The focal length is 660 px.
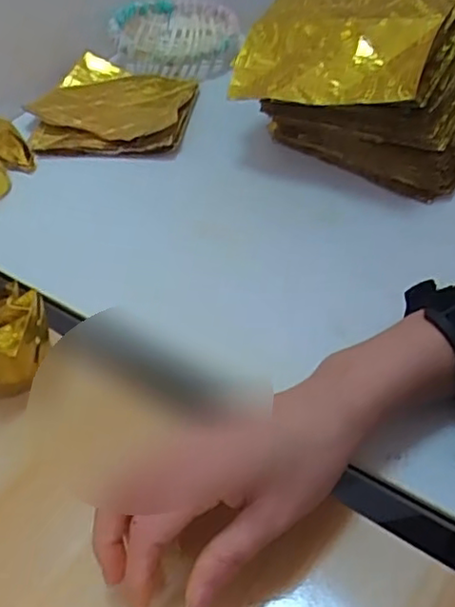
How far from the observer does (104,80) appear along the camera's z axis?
630 millimetres

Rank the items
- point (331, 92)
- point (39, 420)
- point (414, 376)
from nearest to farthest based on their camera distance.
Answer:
1. point (414, 376)
2. point (39, 420)
3. point (331, 92)

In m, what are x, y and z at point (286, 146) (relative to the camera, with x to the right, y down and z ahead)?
(0.050, -0.134, 0.555)

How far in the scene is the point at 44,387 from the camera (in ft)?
1.321

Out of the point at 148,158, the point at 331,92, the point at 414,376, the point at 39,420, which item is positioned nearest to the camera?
the point at 414,376

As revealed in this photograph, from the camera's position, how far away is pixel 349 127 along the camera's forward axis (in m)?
0.493

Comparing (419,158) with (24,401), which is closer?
(24,401)

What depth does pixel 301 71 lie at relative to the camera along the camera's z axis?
46.6cm

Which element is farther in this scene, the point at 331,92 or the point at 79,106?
the point at 79,106

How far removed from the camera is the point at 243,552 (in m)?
0.294

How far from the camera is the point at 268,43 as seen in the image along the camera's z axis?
494 millimetres

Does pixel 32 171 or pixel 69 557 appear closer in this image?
pixel 69 557

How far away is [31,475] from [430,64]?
36.1 cm

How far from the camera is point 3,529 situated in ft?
1.173

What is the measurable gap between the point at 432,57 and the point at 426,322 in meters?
0.199

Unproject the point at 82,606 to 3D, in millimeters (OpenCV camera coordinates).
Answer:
(-70, 146, 325)

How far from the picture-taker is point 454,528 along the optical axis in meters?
0.336

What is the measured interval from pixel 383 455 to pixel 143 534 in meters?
0.137

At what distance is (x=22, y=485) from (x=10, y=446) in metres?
0.027

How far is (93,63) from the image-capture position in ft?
2.053

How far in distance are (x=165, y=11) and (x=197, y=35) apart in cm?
4.5

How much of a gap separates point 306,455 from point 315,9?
35.4cm

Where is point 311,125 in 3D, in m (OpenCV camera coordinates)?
(0.067, -0.142, 0.514)
